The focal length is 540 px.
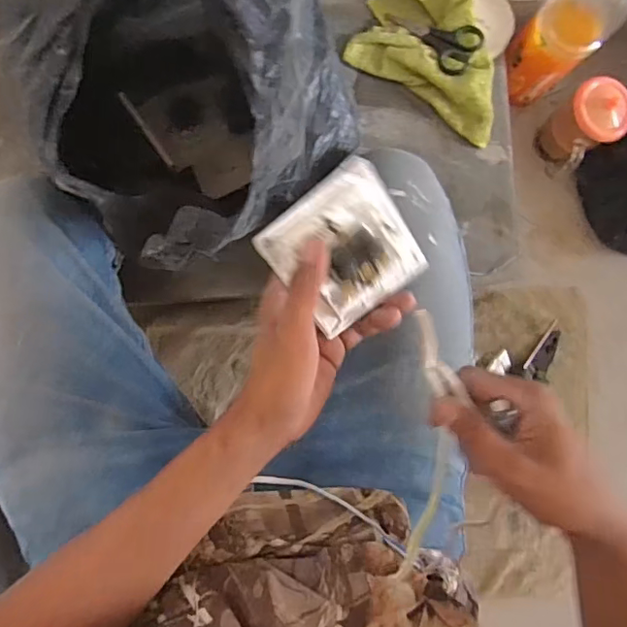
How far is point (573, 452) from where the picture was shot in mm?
773

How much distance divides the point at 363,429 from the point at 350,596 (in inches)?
5.02

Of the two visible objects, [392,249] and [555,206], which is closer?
[392,249]

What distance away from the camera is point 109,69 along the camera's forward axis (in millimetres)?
566

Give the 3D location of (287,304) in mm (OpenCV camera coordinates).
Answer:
(-15, -5, 321)

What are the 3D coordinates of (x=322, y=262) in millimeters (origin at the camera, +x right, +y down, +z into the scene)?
(5, -30, 321)

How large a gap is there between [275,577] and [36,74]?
1.164 feet

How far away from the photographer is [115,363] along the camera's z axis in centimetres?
47.1

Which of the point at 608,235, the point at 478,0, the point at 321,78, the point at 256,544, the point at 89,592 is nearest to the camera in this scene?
the point at 89,592

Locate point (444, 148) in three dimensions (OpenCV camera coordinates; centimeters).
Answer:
(16.3, -20.7, 67.8)

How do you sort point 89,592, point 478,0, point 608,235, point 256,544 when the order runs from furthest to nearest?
point 608,235 → point 478,0 → point 256,544 → point 89,592

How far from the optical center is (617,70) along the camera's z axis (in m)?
0.845

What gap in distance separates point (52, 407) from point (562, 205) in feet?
2.412

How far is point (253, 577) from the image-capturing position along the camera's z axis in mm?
380

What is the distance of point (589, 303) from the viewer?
2.763ft

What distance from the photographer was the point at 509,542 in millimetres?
752

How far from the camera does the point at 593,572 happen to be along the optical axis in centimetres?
34.4

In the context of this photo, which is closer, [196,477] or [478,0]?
[196,477]

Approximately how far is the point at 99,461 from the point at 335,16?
57.2 cm

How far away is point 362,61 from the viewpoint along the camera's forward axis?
2.196ft

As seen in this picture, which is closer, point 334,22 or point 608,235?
point 334,22

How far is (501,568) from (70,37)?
79.4 centimetres

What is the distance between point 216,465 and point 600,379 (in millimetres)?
723
